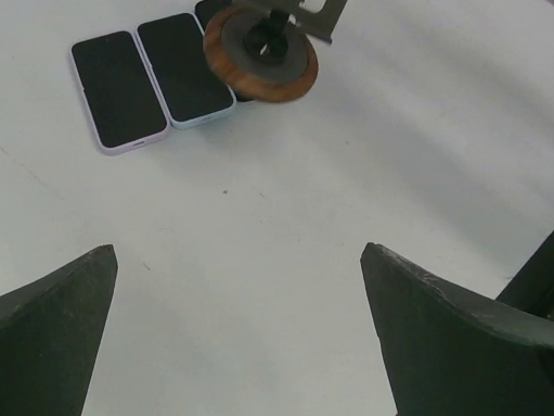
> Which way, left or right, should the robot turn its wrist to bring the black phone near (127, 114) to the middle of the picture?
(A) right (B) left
(B) left
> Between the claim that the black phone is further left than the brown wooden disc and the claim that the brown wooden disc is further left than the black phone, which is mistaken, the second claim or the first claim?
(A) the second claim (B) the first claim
(A) the second claim
